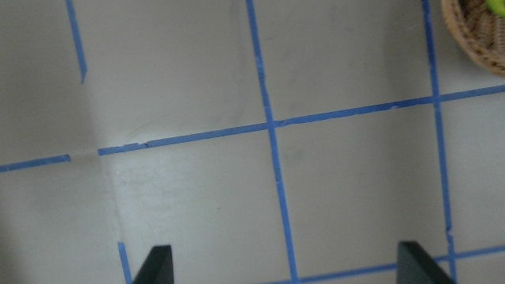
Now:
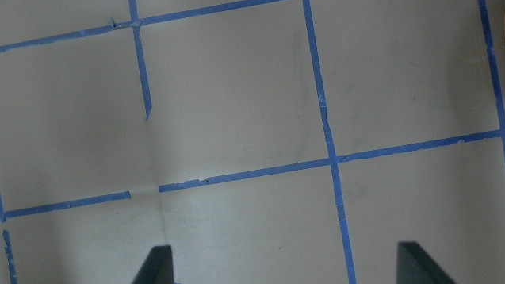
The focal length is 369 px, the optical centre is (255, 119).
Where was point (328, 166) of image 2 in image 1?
[266, 131]
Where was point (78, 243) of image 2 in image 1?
[21, 205]
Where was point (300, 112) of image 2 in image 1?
[237, 77]
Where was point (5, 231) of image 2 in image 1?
out of view
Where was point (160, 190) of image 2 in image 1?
[100, 153]
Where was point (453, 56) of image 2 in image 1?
[390, 22]
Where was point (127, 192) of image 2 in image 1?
[66, 155]
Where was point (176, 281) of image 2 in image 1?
[119, 240]
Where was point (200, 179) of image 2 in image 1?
[140, 143]
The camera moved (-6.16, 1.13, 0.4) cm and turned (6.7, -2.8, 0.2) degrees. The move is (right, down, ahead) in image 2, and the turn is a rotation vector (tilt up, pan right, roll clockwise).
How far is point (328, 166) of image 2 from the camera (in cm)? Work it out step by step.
Match in image 1: (266, 131)
Lens distortion: small
Corrected for the turn = (266, 131) rotated by (-6.7, 2.8, -0.2) degrees = (284, 175)
Shift in x = 284 - 328 = -44 px
Pixels from centre = 284 - 255 = 29 px
Depth = (focal length * move right - pixels from centre * move ahead) / shift = (369 * (-6.16) - 29 * 0.4) / (-44) = (-2273.04 - 11.6) / (-44) = -2284.64 / (-44) = 51.9 cm
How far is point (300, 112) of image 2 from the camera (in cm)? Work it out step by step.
Match in image 1: (237, 77)
Lens distortion: small
Corrected for the turn = (237, 77) rotated by (-6.7, 2.8, -0.2) degrees = (255, 120)
Shift in x = 255 - 300 = -45 px
Pixels from centre = 255 - 255 = 0 px
Depth = (focal length * move right - pixels from centre * move ahead) / shift = (369 * (-6.16) - 0 * 0.4) / (-45) = (-2273.04 - 0) / (-45) = -2273.04 / (-45) = 50.5 cm
